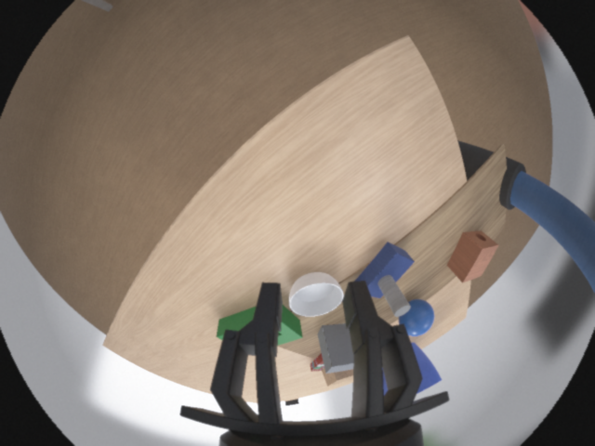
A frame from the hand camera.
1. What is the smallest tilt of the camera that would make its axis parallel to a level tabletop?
~60°
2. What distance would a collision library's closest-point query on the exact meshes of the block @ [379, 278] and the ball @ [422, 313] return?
~87 millimeters
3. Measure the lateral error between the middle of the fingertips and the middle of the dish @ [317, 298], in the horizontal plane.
~96 millimeters
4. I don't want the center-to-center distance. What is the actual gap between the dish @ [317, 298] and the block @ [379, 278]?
~22 millimeters
